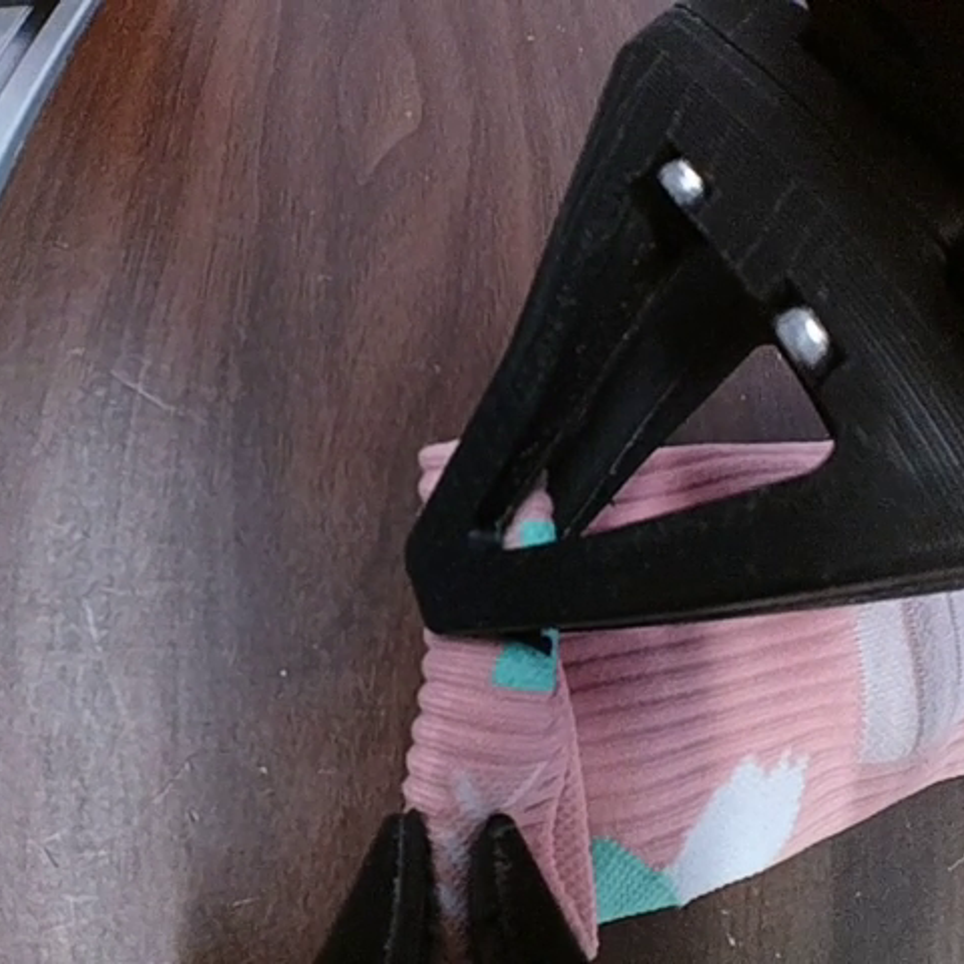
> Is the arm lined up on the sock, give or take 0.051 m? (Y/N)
Y
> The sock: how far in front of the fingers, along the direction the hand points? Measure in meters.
0.014 m
